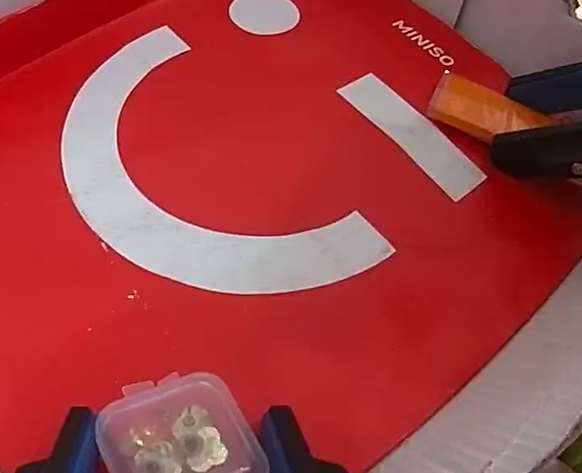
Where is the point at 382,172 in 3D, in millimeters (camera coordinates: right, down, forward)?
(33, -23, 180)

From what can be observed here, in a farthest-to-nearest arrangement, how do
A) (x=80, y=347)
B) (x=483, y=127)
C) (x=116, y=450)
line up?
(x=483, y=127) → (x=80, y=347) → (x=116, y=450)

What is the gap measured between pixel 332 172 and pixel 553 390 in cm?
10.2

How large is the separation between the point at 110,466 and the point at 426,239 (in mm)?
119

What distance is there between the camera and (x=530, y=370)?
0.128 meters

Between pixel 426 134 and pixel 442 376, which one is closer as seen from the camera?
pixel 442 376

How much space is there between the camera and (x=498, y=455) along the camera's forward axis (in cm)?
10.2

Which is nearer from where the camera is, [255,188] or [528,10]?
[255,188]

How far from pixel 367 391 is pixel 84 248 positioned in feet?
0.314

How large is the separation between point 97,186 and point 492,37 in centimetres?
19.8

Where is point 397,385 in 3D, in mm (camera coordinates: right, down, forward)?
(31, 41, 138)

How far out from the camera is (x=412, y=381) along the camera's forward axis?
0.456 feet

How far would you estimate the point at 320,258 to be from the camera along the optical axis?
0.515 feet

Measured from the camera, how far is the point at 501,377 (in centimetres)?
13.3

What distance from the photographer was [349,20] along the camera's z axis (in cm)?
22.5

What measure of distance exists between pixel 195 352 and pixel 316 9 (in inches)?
6.80

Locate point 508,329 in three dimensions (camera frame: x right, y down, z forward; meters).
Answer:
(0.072, 0.028, 0.152)

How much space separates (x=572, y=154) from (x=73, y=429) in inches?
6.92

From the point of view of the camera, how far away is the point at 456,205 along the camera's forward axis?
176 millimetres

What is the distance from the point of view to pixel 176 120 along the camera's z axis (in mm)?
180

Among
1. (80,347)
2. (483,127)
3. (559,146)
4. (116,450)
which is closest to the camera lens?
(116,450)

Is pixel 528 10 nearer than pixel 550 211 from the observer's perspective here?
No

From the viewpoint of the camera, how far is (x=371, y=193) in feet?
0.570
